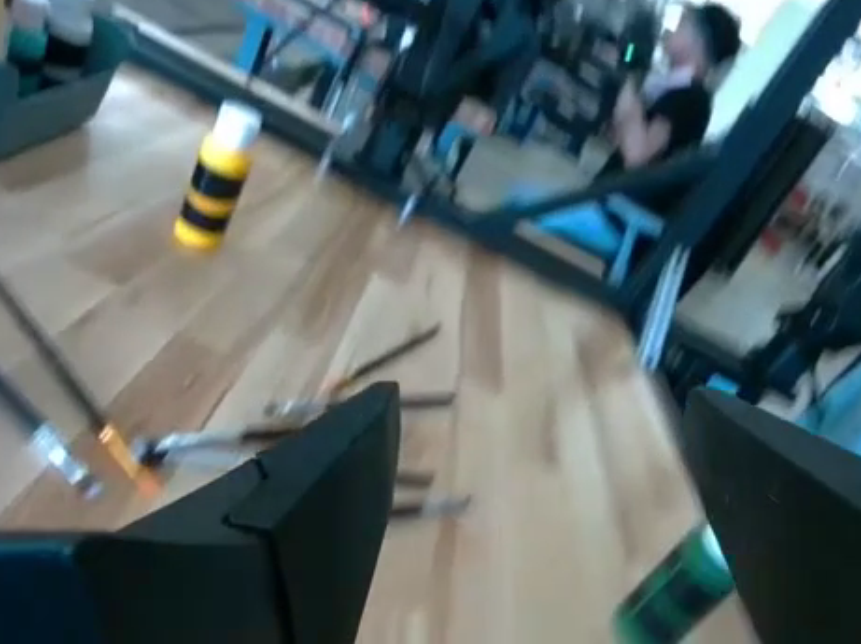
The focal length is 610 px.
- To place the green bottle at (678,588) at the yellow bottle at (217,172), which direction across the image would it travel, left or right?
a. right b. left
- b
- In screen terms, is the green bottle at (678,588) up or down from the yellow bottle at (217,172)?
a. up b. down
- b
